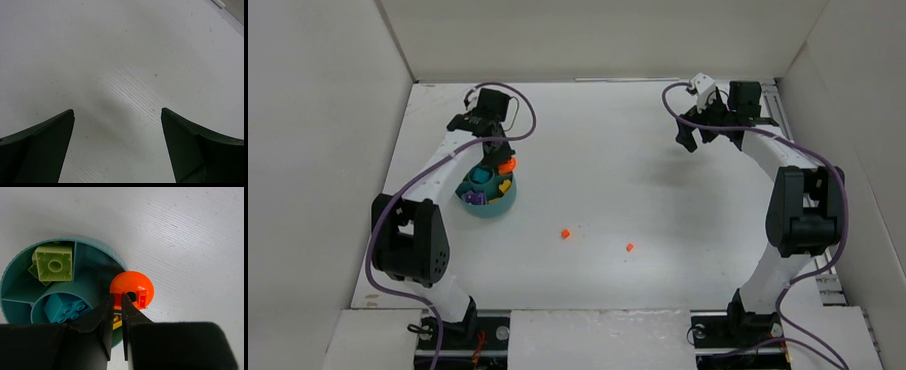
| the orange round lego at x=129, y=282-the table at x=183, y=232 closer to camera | the orange round lego |
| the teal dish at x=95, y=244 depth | 149 mm |
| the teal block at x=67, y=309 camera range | 142 mm |
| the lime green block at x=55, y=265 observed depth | 149 mm |
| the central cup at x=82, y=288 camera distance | 153 mm |
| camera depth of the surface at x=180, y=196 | 221 mm |
